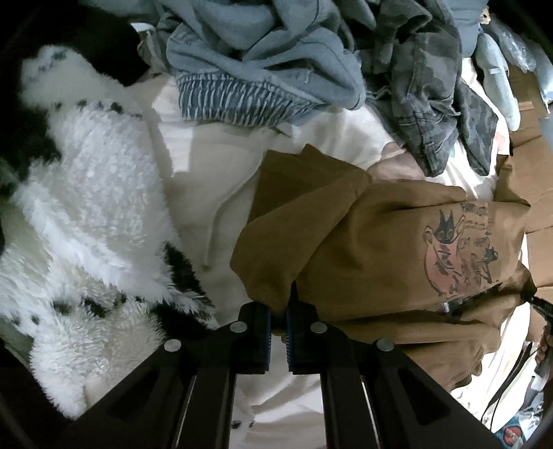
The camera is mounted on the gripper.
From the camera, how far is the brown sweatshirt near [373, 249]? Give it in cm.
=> About 13.6 centimetres
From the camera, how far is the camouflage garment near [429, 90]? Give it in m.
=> About 0.155 metres
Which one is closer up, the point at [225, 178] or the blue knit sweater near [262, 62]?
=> The blue knit sweater near [262, 62]
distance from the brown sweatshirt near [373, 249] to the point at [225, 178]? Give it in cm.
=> About 13.8 centimetres
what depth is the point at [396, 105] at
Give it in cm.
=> About 18.6 centimetres
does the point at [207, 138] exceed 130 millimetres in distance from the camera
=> Yep
